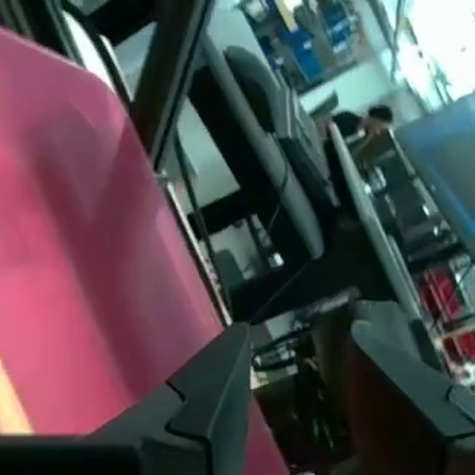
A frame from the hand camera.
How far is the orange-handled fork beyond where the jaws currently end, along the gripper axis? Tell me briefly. The approach depth from the fingertips to the orange-handled fork is about 2.0 in.
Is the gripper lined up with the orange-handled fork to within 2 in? no
